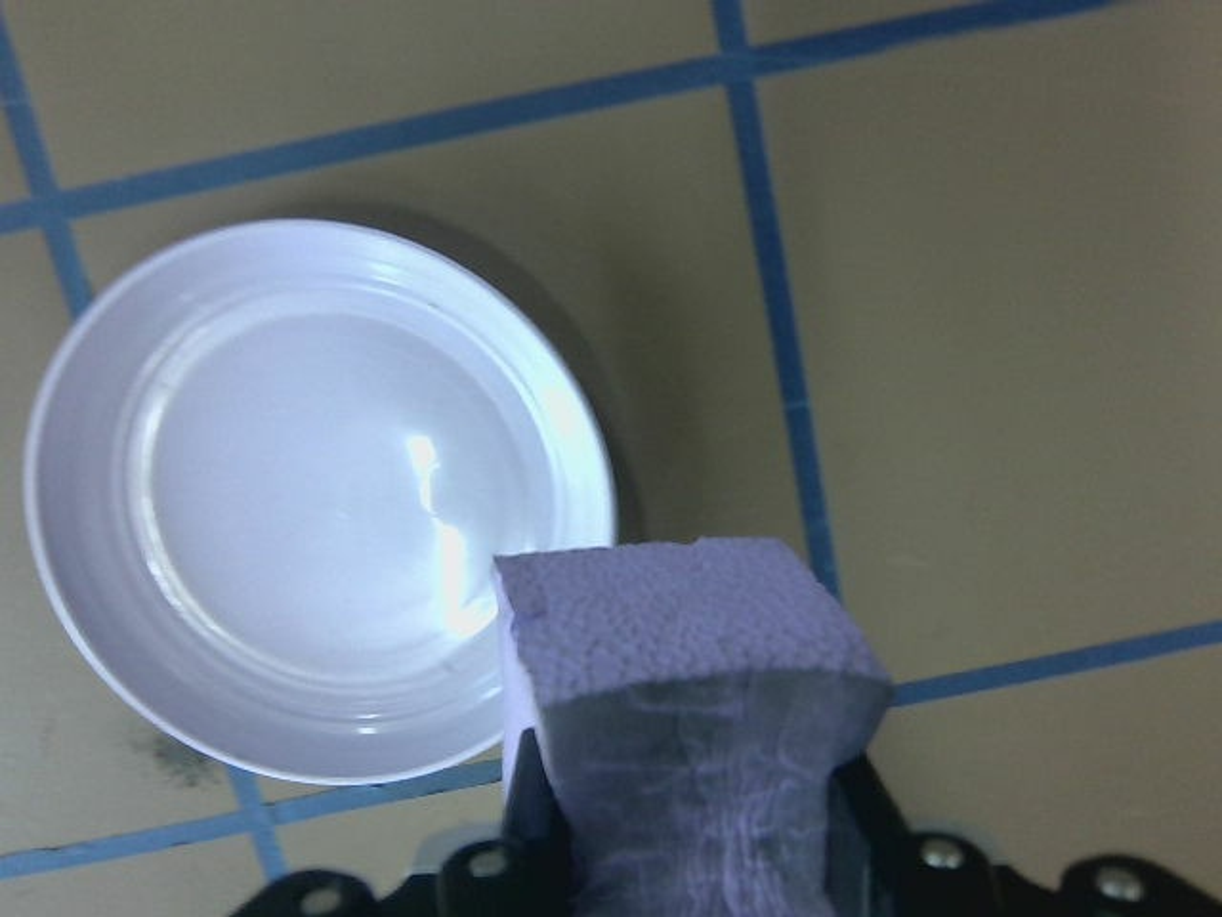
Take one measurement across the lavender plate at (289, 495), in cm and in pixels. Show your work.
True size ≈ 20.6 cm
Opposite edges: (153, 725), (482, 247)
Size in pixels = √((482 − 153)² + (725 − 247)²) = 580 px
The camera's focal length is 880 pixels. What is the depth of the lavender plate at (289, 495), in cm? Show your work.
Depth = focal length × true size / size in pixels = 880 × 20.6 / 580 = 31.3 cm
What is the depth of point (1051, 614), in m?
0.344
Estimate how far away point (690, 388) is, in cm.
32.1
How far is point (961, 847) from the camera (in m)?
0.114
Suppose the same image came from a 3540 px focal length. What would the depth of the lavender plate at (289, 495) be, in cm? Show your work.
Depth = focal length × true size / size in pixels = 3540 × 20.6 / 580 = 125.7 cm
